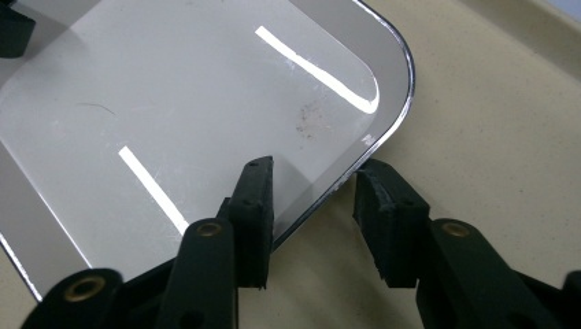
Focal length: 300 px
viewer distance to the tray @ <206, 88>: 12.7cm.
the spot at <250, 98>/the spot at <451, 221> farther from lens: The spot at <250, 98>.
point-to-point distance the tray @ <206, 88>–the spot at <240, 235>: 8.0cm.
distance from camera to the spot at <414, 61>: 12.0cm.
depth at the spot at <240, 235>: 7.0cm.
the spot at <518, 41> camera distance: 11.6cm.
